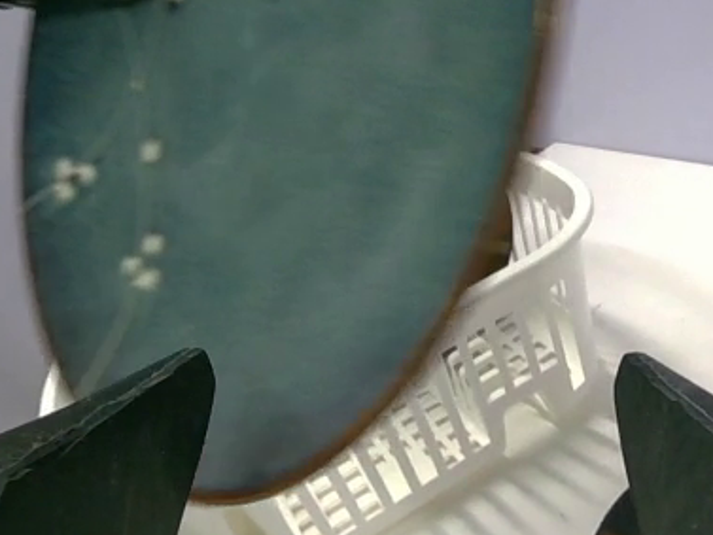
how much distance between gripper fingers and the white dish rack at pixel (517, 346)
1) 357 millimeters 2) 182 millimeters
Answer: 1) 357 millimeters
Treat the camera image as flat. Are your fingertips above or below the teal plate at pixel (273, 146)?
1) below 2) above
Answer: 1) below
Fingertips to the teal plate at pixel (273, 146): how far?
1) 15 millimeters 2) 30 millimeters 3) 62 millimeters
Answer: 3) 62 millimeters
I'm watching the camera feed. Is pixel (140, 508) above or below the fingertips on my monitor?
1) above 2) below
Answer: 2) below
